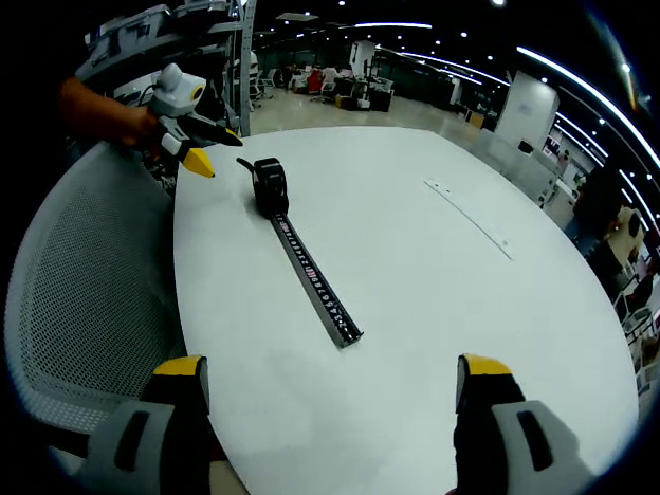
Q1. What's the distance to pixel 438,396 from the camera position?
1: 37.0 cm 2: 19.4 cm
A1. 2

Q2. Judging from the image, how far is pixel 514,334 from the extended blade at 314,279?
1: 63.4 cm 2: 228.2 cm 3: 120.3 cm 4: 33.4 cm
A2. 4

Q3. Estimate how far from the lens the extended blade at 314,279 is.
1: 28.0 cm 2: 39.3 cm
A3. 1

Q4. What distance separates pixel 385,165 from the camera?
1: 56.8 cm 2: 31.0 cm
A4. 1

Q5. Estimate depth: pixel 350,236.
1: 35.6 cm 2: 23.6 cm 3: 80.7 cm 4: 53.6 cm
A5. 1

